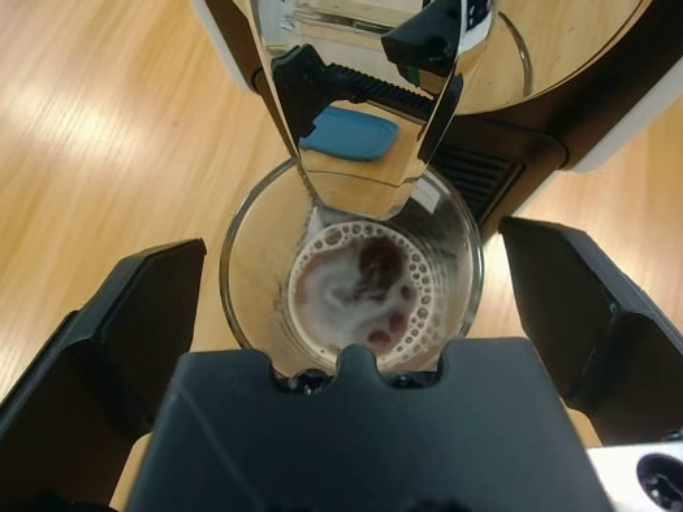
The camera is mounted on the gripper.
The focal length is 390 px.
Find the depth of the spot at (76,276). Around 23.0cm.
Distance of the spot at (151,121) relative to the spot at (120,326)? Around 21.2cm.
Camera-wise, the spot at (151,121) or the spot at (631,247), which is closer? The spot at (631,247).
The spot at (566,130): less than 20cm from camera? Yes or no? Yes.
What's the spatial distance between the spot at (566,130) and the spot at (302,103)? Around 5.9cm.
Tell me the distance from the viewpoint to the spot at (120,326). Around 8.0cm.
Find the distance between the spot at (69,461) and the camera. Around 7.0cm.
distance camera the spot at (302,103) Around 6.7cm.
